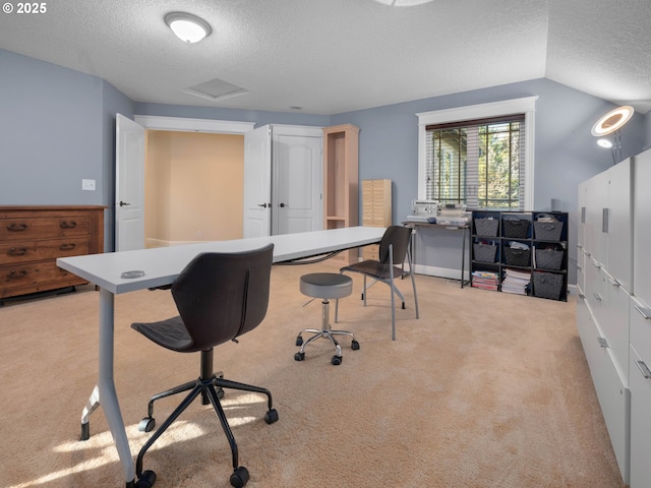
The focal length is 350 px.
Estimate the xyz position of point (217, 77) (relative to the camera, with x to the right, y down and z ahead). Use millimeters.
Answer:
(-1354, -2079, 4426)

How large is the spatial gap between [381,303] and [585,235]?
6.02 ft

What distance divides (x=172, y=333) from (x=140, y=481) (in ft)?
1.64

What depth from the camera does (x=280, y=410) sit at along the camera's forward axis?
1.72m

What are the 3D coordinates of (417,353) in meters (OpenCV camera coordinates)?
(0.62, 0.74, 2.40)

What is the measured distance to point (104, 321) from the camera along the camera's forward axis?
1.33 metres

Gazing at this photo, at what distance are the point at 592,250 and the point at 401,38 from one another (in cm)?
248

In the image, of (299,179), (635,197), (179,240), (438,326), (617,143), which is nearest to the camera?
(635,197)

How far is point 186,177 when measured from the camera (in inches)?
308

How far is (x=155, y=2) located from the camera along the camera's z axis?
2.76 metres

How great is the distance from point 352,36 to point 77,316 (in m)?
3.52

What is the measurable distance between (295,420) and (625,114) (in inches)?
132

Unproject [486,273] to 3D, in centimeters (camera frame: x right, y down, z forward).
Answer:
(195, 36, 429)

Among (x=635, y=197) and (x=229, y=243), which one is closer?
(x=635, y=197)

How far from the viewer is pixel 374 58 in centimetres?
377

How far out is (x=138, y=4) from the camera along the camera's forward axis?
2.79 meters

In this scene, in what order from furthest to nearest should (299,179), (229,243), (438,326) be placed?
(299,179), (438,326), (229,243)

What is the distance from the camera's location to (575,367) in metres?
2.19

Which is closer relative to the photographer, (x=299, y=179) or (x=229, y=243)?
(x=229, y=243)

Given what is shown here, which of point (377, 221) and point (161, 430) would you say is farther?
point (377, 221)

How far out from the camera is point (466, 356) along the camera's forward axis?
2361 mm

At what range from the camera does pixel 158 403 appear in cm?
177

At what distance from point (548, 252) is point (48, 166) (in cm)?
566
